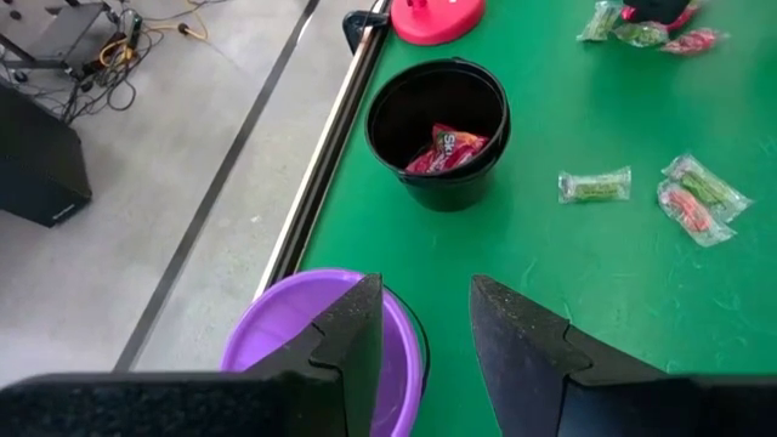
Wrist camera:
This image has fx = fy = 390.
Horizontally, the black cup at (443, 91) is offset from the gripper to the right.
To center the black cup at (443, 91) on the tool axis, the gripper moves 1.9 inches right and 1.7 inches up.
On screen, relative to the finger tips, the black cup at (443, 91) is higher.
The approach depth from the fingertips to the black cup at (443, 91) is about 15.1 inches.
